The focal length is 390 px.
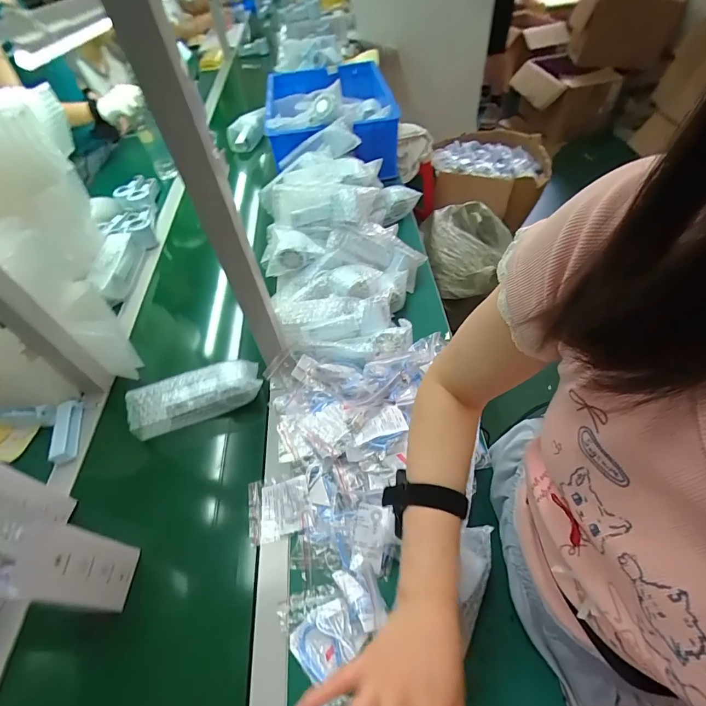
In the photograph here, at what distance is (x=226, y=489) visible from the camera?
99.2 centimetres

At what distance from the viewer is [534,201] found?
165.8 cm

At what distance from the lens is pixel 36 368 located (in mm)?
612

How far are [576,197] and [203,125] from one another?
347 mm

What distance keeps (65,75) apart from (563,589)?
1533mm

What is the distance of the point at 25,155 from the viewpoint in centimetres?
63.4

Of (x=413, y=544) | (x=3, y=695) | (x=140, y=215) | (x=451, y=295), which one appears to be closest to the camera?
(x=413, y=544)

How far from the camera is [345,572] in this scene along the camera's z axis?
48.1 centimetres

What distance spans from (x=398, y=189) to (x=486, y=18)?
5.899 feet

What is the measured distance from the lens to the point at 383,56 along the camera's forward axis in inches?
53.87

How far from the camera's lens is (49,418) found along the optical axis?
66.6 centimetres

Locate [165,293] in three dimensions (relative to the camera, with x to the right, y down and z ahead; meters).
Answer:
(-0.732, -0.232, 1.510)

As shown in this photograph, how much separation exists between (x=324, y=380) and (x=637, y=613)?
0.471m

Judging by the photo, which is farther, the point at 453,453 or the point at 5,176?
the point at 5,176

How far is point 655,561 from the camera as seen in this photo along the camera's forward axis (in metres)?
0.203

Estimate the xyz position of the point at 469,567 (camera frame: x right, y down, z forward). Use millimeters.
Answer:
(132, 242, 437)

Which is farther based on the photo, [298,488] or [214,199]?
[298,488]

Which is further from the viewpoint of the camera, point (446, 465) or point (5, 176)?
point (5, 176)

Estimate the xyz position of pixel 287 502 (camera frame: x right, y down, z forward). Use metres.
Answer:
(-0.093, 0.211, 0.548)

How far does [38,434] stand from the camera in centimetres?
67.1

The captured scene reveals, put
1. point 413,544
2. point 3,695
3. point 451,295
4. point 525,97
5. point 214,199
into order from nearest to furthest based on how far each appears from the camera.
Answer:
point 413,544
point 214,199
point 3,695
point 451,295
point 525,97

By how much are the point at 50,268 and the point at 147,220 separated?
34.5 cm

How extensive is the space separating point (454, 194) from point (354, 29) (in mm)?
806
